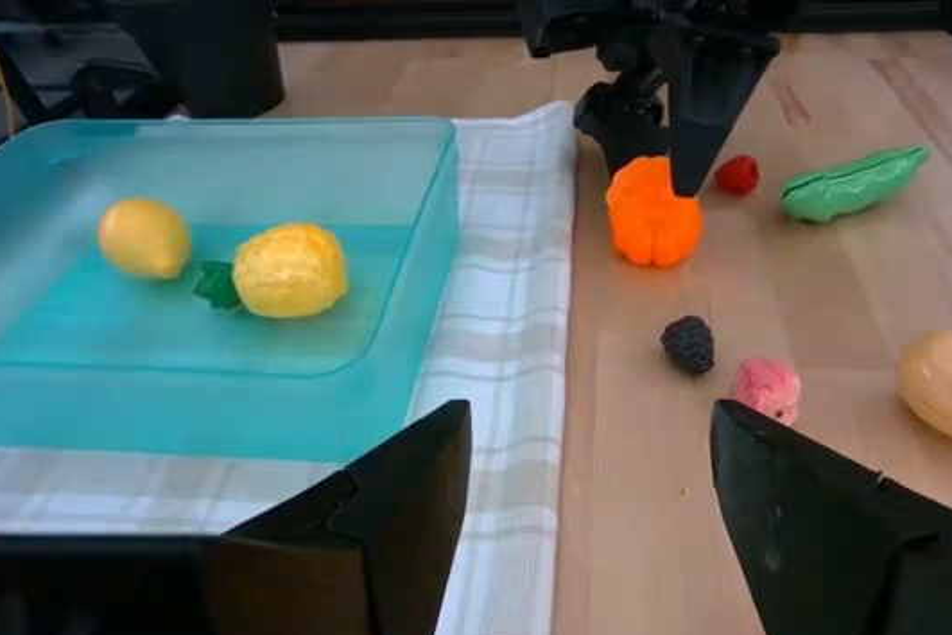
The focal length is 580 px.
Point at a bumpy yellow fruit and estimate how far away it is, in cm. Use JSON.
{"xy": [291, 280], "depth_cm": 27.4}
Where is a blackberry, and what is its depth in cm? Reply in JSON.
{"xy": [689, 343], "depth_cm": 26.4}
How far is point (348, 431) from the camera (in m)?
0.224
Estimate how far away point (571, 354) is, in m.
0.285
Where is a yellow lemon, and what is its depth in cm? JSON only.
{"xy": [144, 230], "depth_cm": 30.7}
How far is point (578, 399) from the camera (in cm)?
26.5
